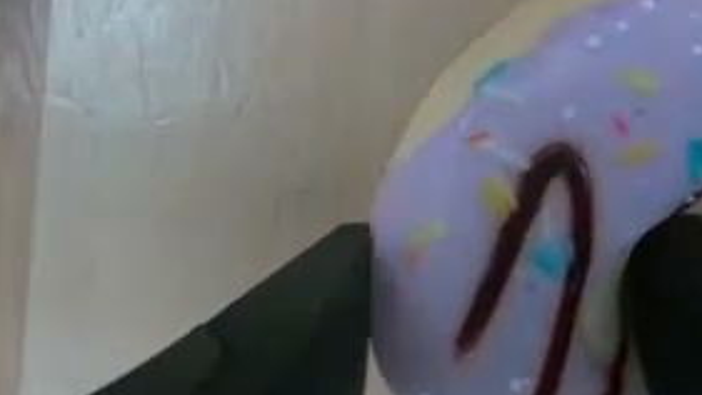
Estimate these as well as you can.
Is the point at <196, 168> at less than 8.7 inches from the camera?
Yes
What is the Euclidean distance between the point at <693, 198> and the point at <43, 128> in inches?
The estimated distance from the point at <43, 128> to the point at <693, 198> is 3.5 inches.
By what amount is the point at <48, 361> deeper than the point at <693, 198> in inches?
Along the viewing axis, the point at <48, 361> lies beyond the point at <693, 198> by 1.5 inches.
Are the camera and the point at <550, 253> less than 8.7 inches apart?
Yes
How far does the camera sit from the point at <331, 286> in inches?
The range from the camera to the point at <331, 286> is 3.3 inches.
